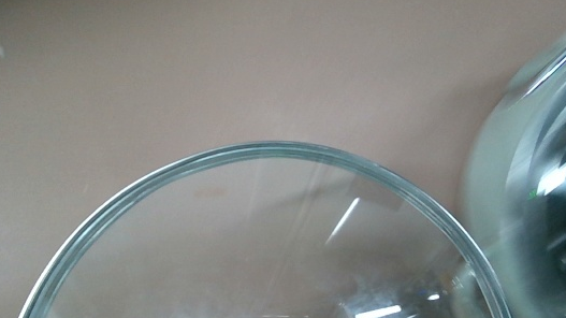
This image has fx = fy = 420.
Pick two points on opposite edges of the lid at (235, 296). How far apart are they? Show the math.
Physical size ≈ 21.7 cm
Edges: (29, 298), (501, 295)
Apparent size = √((501 - 29)² + (298 - 295)²) = 472 px
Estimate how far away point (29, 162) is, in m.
0.421
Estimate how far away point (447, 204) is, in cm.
36.1
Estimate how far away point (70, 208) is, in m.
0.419
